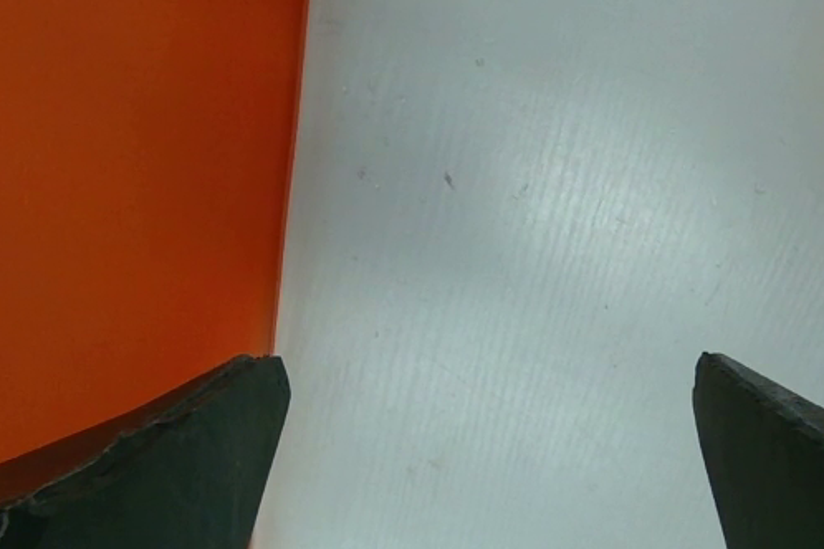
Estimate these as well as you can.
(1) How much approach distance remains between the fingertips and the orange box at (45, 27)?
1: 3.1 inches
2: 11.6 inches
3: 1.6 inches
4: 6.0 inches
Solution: 4
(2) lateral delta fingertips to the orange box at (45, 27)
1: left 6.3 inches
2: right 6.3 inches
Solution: 1
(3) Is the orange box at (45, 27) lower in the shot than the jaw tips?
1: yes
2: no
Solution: 2
